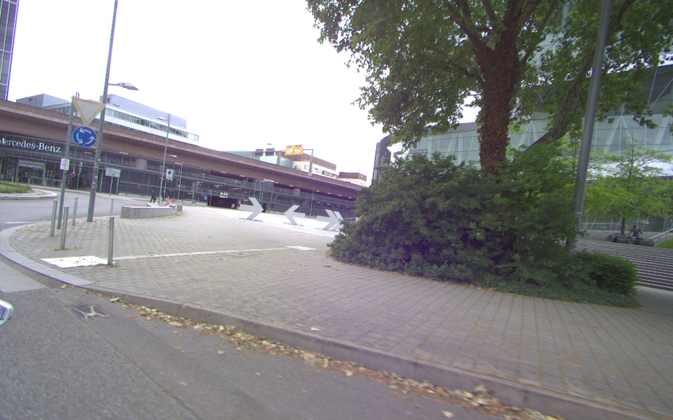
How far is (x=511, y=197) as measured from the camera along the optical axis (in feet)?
35.4

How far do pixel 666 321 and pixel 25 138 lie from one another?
263 feet

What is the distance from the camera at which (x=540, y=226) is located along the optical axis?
8995mm

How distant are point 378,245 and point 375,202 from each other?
218 centimetres

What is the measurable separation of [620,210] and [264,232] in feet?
112

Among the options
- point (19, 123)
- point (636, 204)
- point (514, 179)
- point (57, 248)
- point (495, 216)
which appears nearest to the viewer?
point (57, 248)

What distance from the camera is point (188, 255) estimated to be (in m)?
8.43

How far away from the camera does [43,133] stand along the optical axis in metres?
58.1

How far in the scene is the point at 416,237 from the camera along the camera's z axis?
9882 mm

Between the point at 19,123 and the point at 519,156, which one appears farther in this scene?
the point at 19,123

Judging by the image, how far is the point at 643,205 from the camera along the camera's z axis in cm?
3111

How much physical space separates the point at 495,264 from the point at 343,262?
4.22 m

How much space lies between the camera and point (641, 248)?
22.8 meters

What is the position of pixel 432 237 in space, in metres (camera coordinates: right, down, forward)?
(2.79, 0.50, 10.26)

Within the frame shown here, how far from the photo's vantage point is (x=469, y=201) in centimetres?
931

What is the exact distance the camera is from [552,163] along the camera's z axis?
384 inches

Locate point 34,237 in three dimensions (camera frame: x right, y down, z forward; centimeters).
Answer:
(-735, 43, 839)

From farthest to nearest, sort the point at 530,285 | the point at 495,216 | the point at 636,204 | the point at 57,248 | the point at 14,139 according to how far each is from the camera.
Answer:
the point at 14,139
the point at 636,204
the point at 495,216
the point at 530,285
the point at 57,248

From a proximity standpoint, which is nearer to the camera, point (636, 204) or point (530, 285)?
point (530, 285)

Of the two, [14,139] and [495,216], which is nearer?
[495,216]

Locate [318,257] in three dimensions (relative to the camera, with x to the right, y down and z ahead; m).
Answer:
(-0.62, 1.13, 10.77)

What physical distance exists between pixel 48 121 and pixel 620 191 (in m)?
76.2

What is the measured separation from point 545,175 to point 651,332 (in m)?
4.94
